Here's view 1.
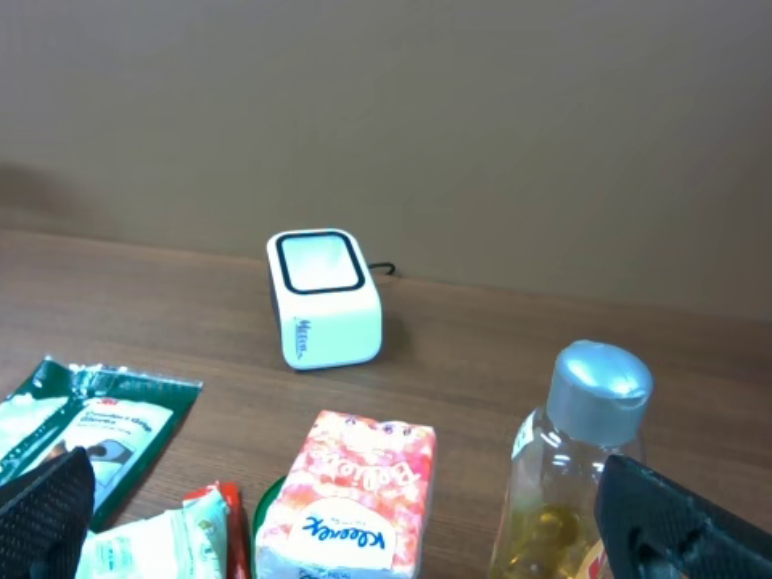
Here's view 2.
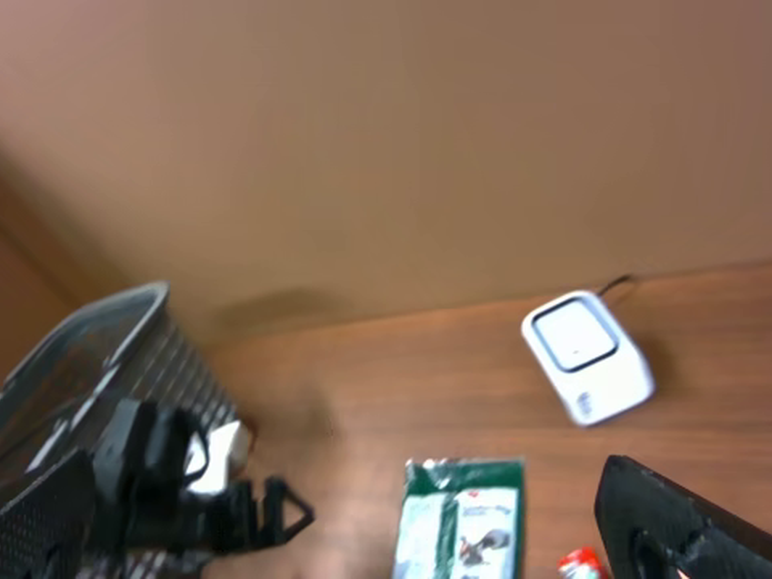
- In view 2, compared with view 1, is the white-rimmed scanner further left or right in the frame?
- Right.
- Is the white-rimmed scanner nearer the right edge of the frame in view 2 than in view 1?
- Yes.
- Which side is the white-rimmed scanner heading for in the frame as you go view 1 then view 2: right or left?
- Right.
